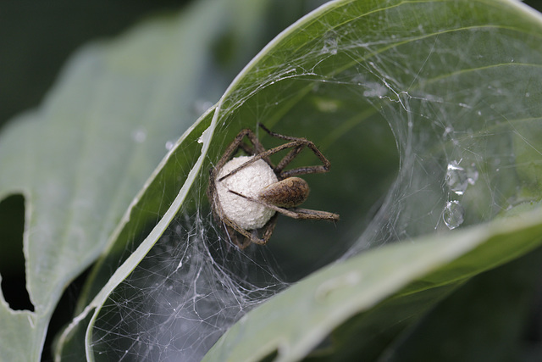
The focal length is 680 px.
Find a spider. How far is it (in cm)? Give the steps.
Location: (262, 188)
Endpoints: (216, 217), (318, 149)
Span in the image = sqrt((318 - 216)^2 + (217 - 149)^2) = 123 px
Actual span: about 2.0 cm
Depth = focal length * actual span / span in the image = 680 * 2.0 / 123 = 11.1 cm
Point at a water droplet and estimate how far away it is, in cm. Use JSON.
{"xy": [456, 178], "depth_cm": 10.7}
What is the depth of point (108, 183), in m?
0.12
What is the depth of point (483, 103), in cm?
10.0
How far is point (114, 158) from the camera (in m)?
0.12
